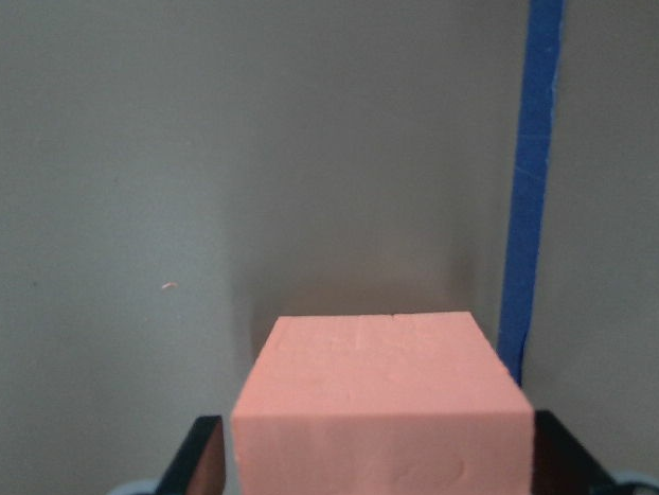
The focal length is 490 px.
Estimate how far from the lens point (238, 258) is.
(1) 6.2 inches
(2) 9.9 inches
1
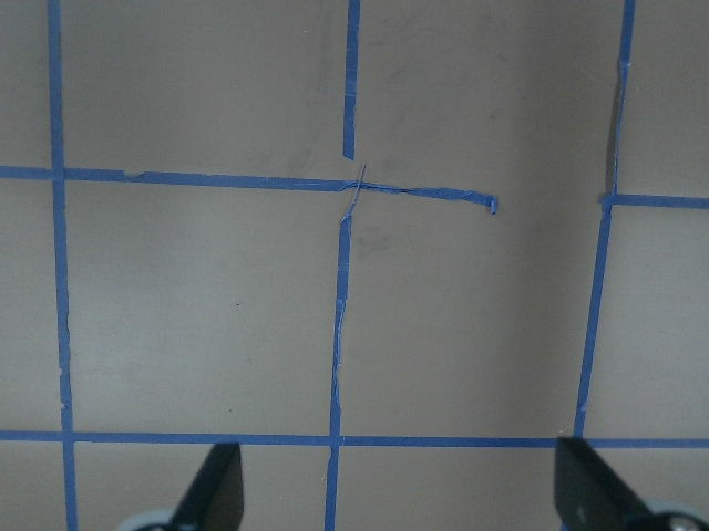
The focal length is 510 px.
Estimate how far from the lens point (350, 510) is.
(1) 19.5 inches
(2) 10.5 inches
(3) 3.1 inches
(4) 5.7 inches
1
